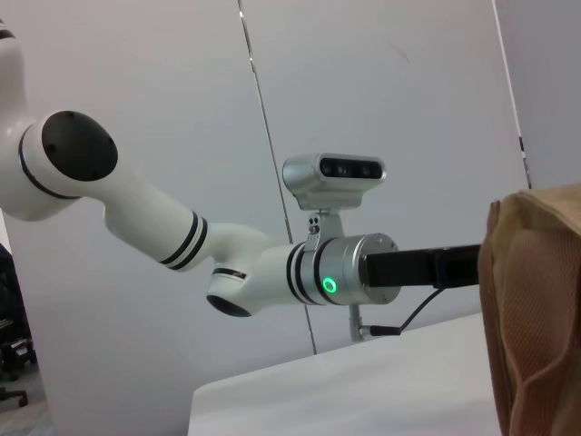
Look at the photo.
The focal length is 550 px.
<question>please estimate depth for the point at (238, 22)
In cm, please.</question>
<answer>It's about 84.6cm away.</answer>
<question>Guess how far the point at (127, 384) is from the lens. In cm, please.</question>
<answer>82.6cm or so.</answer>
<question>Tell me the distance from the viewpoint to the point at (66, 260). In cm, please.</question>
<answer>Depth: 81.3cm.</answer>
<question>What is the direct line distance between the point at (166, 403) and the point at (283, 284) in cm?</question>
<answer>Looks like 41.2cm.</answer>
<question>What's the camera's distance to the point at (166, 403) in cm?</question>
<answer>Roughly 83.4cm from the viewpoint.</answer>
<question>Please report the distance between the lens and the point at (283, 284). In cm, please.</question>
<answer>The camera is 53.4cm from the point at (283, 284).</answer>
